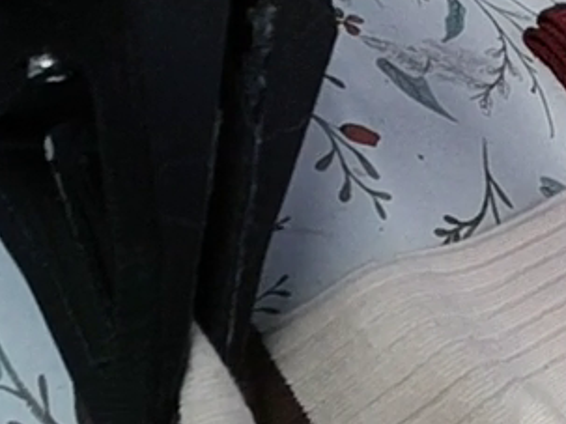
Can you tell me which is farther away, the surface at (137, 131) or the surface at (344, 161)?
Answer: the surface at (344, 161)
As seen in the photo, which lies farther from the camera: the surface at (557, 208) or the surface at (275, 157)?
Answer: the surface at (557, 208)
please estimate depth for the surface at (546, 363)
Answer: ~14.3 cm
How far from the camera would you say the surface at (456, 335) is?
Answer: ~12.3 cm
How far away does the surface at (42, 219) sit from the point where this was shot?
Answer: ~10.7 cm
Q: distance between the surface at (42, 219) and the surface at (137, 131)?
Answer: ~3.7 cm
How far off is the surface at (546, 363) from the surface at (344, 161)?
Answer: ~7.4 cm
